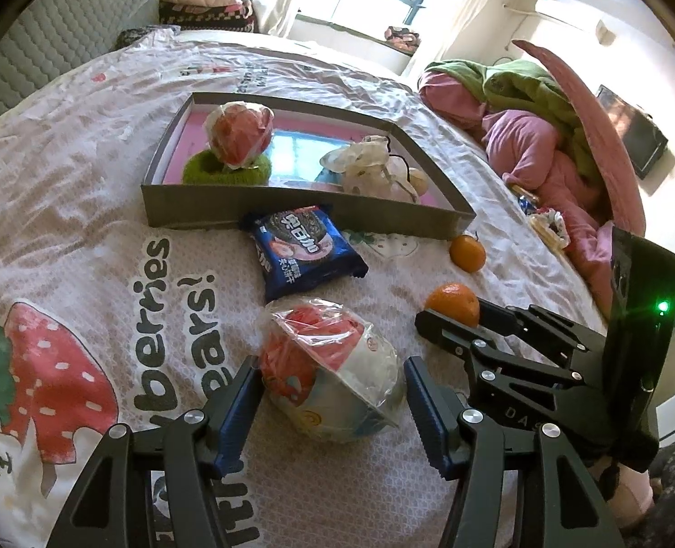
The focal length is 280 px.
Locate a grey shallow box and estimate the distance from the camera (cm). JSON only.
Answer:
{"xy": [295, 195], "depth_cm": 19.1}

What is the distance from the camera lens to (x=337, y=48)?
2.142 m

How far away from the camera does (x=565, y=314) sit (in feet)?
0.940

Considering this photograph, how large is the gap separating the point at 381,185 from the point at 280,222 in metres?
0.107

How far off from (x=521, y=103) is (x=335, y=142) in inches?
29.67

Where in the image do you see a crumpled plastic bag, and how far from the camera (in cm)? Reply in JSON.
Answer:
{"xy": [373, 166], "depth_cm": 23.0}

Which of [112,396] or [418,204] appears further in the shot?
[418,204]

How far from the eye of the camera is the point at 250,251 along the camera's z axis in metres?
0.182

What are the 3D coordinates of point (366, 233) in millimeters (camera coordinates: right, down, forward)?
(25, -35, 238)

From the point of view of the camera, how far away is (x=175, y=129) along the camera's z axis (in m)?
0.224

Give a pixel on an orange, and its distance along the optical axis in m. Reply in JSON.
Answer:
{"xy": [454, 302], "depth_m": 0.173}

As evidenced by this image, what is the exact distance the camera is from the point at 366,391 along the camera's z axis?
0.295 ft

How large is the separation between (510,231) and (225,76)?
1.883 feet

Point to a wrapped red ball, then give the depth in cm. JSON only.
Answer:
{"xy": [239, 132], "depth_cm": 17.5}

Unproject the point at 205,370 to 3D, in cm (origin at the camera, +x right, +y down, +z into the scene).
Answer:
(-6.5, 4.7, 12.1)

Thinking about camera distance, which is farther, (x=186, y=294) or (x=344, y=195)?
(x=344, y=195)

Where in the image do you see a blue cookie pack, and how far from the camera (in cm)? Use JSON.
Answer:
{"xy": [303, 252], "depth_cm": 16.9}

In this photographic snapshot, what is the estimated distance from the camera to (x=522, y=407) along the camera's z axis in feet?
0.305

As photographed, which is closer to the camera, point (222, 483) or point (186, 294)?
point (222, 483)

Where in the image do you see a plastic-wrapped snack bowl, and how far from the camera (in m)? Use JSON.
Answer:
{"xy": [337, 368], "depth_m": 0.089}

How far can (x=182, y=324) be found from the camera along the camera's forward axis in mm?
132

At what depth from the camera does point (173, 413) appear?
103 mm

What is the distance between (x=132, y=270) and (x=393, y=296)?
0.175 metres
